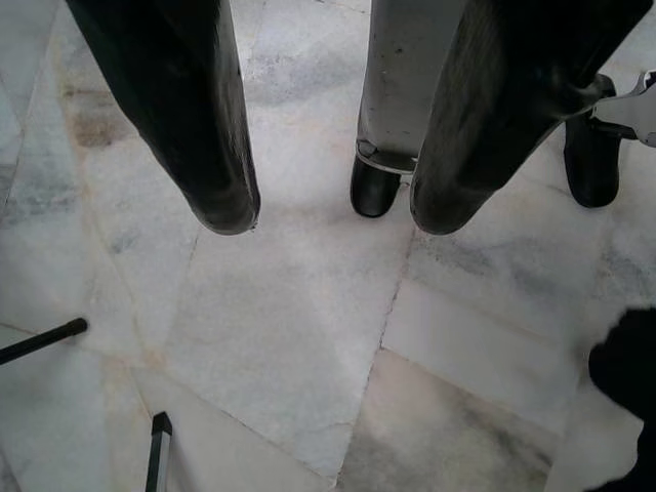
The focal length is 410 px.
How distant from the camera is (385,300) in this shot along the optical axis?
1.987 ft

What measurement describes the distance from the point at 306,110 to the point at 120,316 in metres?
0.431

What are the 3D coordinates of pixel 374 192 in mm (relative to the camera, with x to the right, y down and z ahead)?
(63, -83, 576)

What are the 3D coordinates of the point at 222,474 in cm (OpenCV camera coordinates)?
(-16.5, 34.2, 62.2)

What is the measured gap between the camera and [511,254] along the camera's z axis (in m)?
0.594

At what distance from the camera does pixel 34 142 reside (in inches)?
25.74

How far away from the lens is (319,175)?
2.000 feet

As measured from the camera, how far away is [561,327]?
0.593 metres

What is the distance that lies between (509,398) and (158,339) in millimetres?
540

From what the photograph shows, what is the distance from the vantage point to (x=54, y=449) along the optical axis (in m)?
0.641

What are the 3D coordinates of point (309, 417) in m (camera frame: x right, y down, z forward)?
(-0.032, 0.251, 0.615)

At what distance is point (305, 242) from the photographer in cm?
61.4

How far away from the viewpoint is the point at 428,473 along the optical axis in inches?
23.90

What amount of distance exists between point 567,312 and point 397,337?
0.820 ft

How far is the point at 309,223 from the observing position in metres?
0.613

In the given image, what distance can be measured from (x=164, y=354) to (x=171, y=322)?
0.167 feet

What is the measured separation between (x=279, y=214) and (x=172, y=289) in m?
0.204

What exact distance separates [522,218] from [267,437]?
1.643 feet
